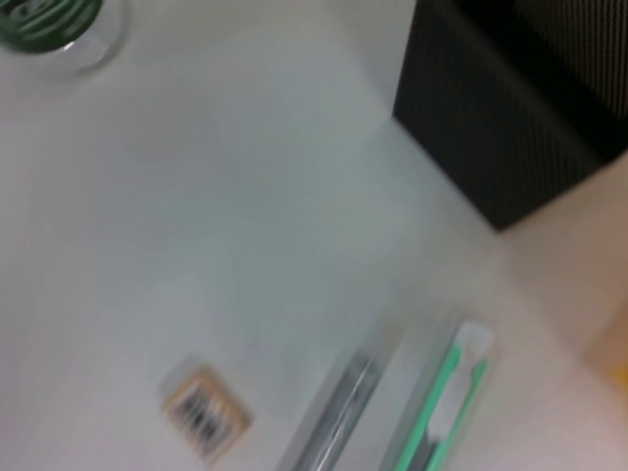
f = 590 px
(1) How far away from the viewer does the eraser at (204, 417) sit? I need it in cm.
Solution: ~24 cm.
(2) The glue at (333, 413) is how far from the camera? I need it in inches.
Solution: ~10 in.
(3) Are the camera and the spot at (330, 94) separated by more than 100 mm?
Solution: Yes.
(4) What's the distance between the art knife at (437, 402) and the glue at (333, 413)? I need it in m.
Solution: ~0.04 m.
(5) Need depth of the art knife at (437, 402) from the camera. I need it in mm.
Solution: ~242 mm.
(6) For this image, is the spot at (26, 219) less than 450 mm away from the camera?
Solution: Yes.
